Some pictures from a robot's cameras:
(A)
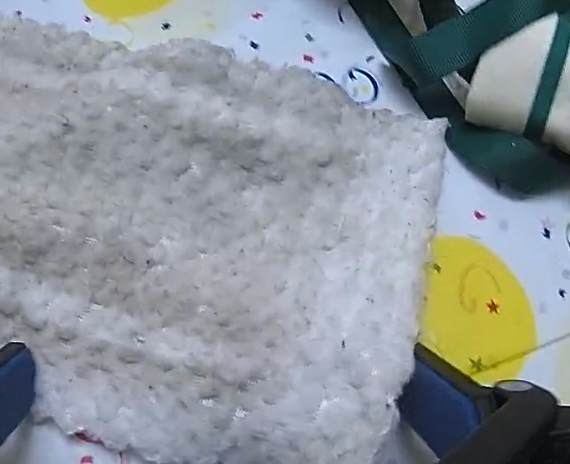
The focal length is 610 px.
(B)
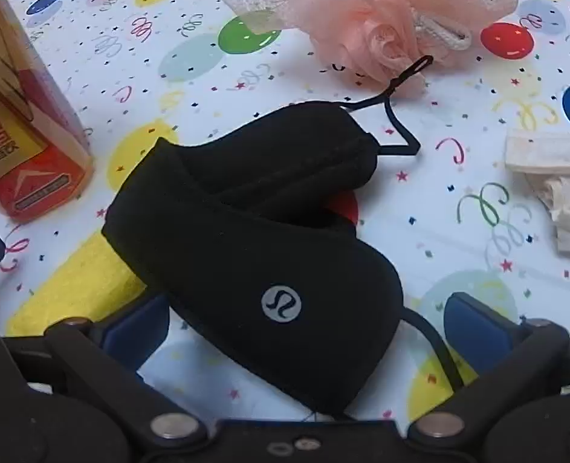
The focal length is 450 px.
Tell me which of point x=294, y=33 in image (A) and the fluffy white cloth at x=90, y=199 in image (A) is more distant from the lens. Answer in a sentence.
It's point x=294, y=33 in image (A).
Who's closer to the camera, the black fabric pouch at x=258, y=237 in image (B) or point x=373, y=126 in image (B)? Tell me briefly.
Looks like the black fabric pouch at x=258, y=237 in image (B).
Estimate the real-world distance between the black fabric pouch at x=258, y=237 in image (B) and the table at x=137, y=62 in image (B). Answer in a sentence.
The distance is about 0.193 metres.
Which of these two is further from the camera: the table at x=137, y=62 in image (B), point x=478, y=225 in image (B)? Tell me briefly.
Farther: the table at x=137, y=62 in image (B)
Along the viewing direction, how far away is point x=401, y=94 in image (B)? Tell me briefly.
Depth: 0.229 metres.
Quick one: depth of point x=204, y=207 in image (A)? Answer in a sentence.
I'd say 0.170 metres.
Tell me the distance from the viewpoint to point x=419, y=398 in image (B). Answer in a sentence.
Point x=419, y=398 in image (B) sits about 0.153 metres away.
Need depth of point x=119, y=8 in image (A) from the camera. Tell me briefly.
0.212 metres, roughly.
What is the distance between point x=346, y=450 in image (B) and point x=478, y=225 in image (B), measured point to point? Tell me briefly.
0.150 metres
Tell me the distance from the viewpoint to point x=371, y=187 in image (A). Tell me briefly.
Close to 0.179 metres.
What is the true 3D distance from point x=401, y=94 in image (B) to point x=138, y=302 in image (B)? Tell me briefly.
Approximately 0.173 metres.
